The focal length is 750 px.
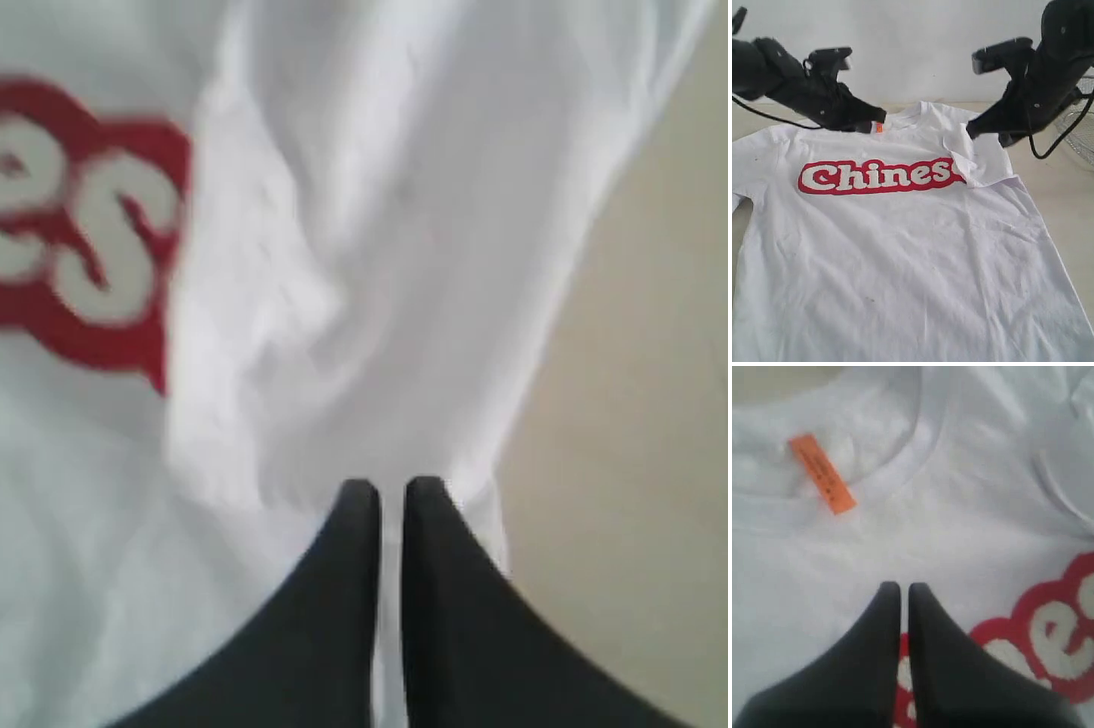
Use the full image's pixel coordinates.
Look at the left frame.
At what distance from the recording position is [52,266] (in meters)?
0.216

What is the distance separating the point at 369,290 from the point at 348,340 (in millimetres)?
16

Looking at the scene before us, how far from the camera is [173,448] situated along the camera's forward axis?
8.40 inches

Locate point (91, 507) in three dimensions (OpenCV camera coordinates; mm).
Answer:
(-76, 40, 217)

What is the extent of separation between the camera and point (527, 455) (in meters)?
0.224

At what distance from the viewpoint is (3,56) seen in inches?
8.54

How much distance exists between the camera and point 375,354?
220 millimetres

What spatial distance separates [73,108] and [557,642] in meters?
0.202

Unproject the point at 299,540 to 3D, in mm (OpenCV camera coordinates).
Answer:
(-18, 50, 217)

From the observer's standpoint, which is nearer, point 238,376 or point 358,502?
point 358,502

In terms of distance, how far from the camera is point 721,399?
22.6 centimetres

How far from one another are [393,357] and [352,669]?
0.154 m

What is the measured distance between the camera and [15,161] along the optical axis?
21.7cm

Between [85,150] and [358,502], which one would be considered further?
[85,150]

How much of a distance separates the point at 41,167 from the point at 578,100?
158mm

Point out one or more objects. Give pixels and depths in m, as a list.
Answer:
- folded sleeve (404, 228): 0.220 m

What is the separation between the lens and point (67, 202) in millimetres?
216
